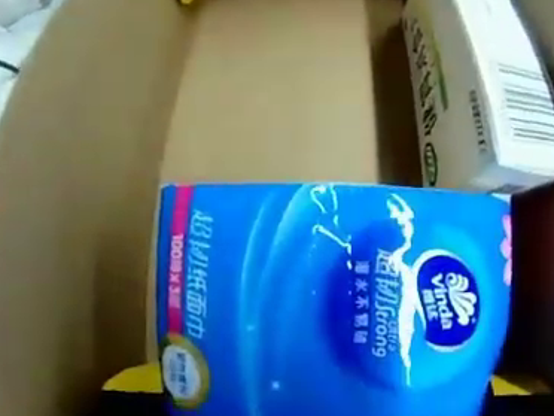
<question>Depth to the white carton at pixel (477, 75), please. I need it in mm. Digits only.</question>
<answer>68</answer>
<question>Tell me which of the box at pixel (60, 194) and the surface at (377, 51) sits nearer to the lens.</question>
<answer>box at pixel (60, 194)</answer>
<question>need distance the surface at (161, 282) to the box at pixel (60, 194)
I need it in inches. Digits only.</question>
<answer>1.7</answer>
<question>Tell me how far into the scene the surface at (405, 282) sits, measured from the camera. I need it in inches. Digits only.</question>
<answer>2.3</answer>
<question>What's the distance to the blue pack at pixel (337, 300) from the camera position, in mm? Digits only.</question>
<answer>61</answer>
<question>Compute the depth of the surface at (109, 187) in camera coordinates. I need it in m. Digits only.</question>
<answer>0.103</answer>
